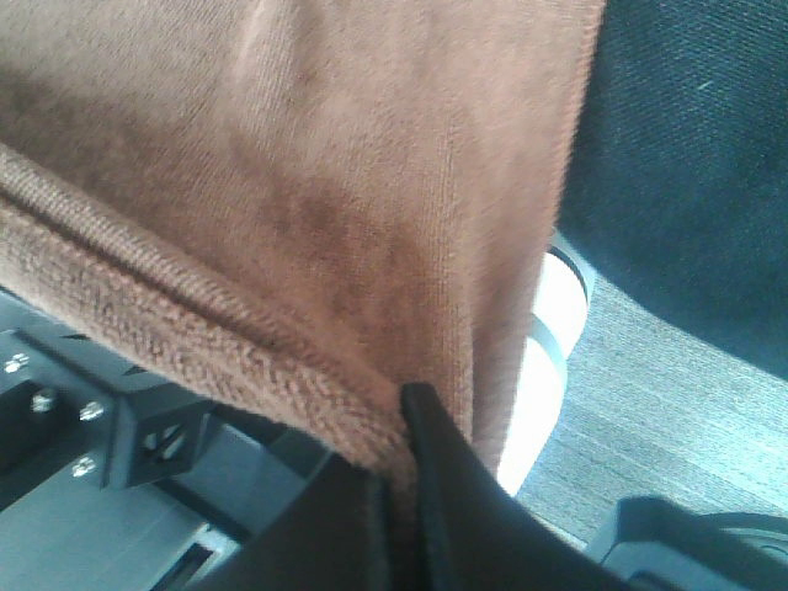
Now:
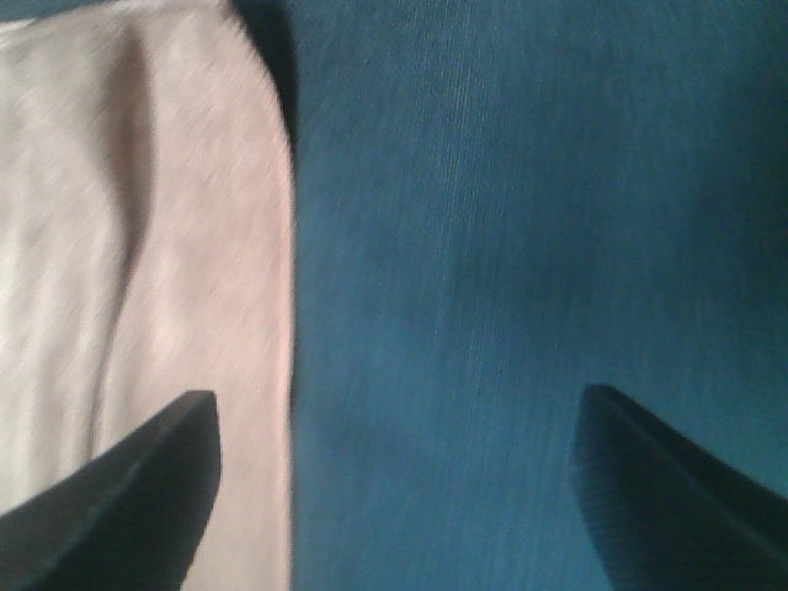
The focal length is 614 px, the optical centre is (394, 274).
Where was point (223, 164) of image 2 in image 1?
out of view
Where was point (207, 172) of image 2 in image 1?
out of view
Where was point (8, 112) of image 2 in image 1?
out of view
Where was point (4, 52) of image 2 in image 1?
out of view
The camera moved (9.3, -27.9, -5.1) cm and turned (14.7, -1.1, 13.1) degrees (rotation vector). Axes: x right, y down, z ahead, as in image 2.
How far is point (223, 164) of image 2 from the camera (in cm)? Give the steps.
Match in image 1: out of view, so can't triangulate
Depth by eye ≈ 21.7 cm
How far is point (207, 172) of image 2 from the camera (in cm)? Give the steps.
Match in image 1: out of view, so can't triangulate
Depth by eye ≈ 21.9 cm
